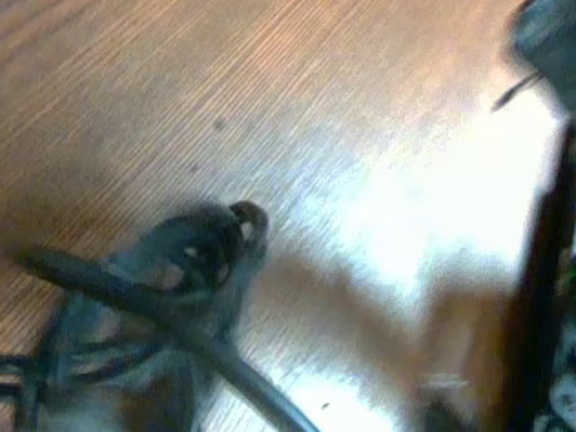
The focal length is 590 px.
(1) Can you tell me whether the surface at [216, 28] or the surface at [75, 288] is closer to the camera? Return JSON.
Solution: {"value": "surface at [75, 288]"}
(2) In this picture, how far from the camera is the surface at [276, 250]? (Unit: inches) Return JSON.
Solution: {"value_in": 11.5}
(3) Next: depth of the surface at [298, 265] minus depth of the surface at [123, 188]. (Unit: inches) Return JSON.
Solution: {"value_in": 1.7}
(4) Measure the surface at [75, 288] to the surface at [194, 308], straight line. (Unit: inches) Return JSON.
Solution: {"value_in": 1.8}
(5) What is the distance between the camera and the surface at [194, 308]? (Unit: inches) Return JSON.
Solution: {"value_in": 9.3}
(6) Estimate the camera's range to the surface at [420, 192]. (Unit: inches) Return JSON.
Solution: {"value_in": 14.7}
